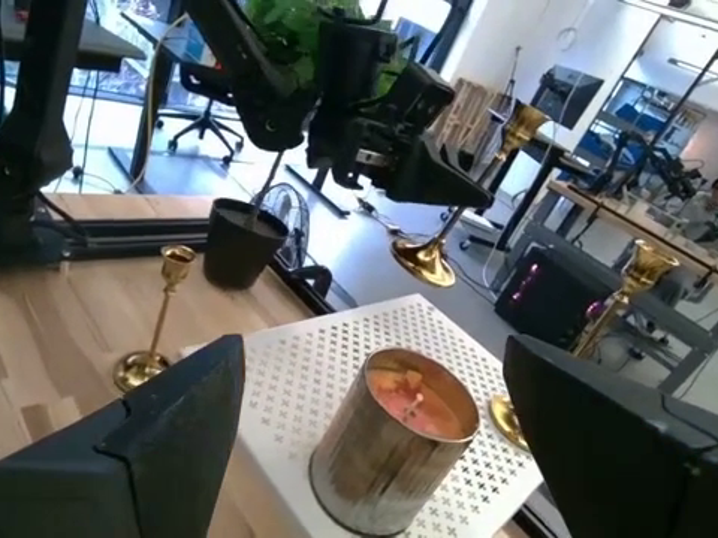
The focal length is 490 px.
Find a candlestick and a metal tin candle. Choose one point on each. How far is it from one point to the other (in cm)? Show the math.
Candlestick: pixel (141, 365), depth: about 52.3 cm
Metal tin candle: pixel (400, 434), depth: about 25.6 cm
Offset across the image: about 24.7 cm
Depth offset = 52.3 - 25.6 = 26.7 cm
Straight-line distance = sqrt(offset across the image^2 + depth offset^2) = sqrt(24.7^2 + 26.7^2) = 36.4 cm
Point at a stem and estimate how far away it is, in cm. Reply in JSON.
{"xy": [250, 218], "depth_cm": 70.5}
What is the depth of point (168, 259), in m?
0.453
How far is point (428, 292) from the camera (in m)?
2.977
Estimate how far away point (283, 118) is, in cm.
48.1
